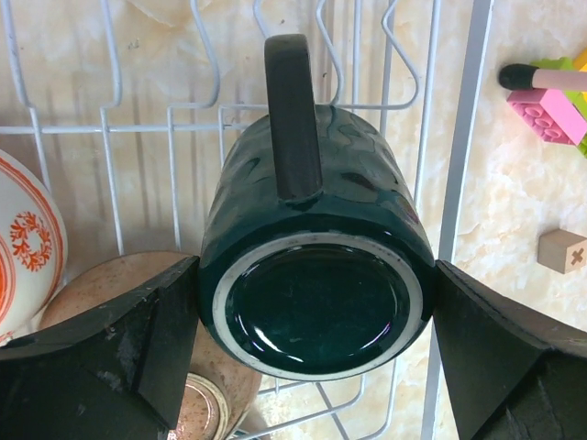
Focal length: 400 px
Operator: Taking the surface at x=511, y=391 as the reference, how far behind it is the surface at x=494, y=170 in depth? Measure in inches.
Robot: 10.0
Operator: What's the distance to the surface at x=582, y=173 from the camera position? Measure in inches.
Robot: 14.8
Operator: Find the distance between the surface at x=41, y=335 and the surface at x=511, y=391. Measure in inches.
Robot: 3.9
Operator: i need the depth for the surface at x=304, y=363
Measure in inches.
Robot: 5.4
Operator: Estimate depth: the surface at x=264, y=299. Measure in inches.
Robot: 5.0
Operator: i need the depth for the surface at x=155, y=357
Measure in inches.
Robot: 4.1
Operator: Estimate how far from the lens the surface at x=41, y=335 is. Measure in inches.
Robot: 3.2
